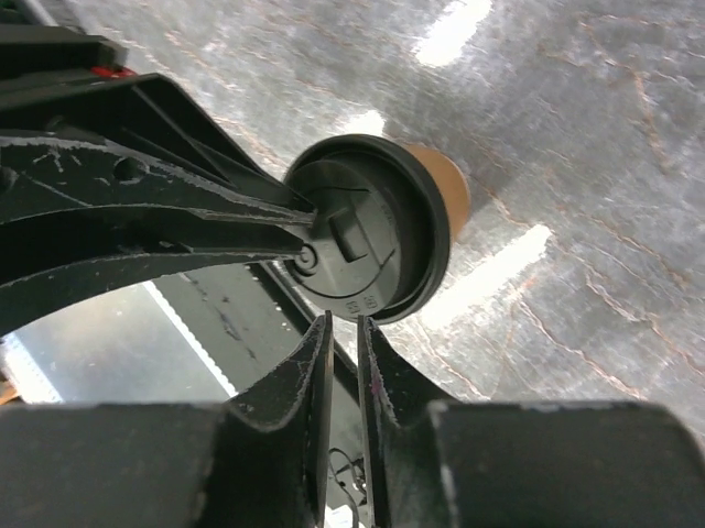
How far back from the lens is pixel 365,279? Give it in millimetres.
184 millimetres

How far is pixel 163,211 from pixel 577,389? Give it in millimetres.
255 millimetres

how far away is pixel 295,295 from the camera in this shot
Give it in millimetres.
356 millimetres

